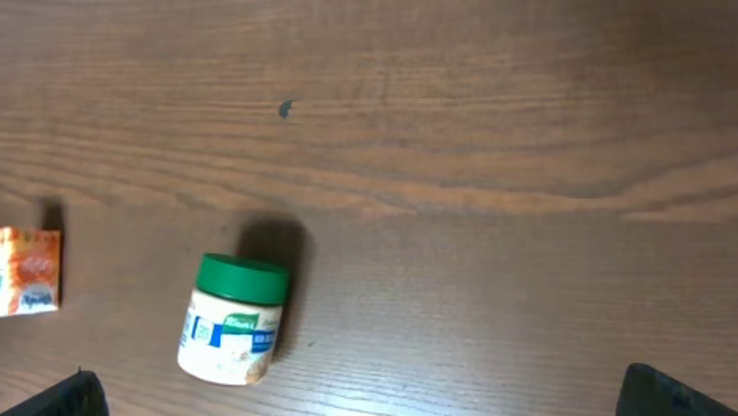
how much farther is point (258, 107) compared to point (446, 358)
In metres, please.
0.060m
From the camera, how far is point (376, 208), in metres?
0.391m
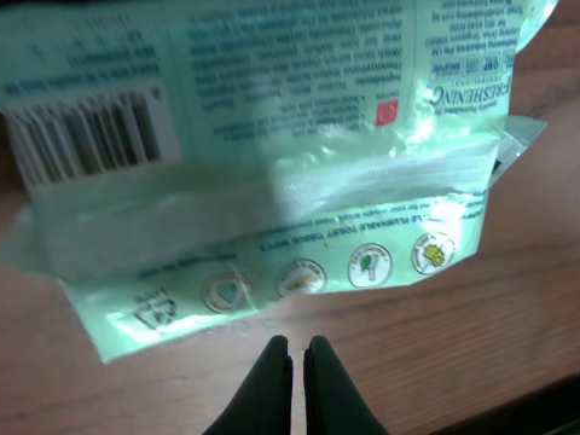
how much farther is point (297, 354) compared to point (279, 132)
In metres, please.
0.075m
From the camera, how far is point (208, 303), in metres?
0.092m
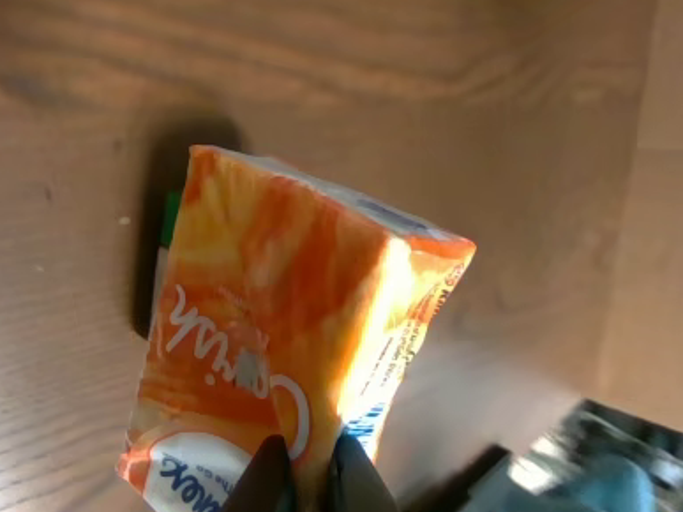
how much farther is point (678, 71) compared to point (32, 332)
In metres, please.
0.572m
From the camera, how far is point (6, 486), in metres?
0.243m
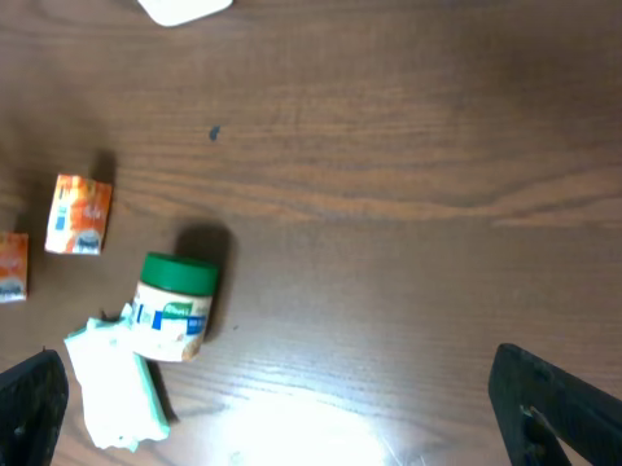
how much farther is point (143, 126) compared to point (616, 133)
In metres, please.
0.079m
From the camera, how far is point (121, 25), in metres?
0.440m
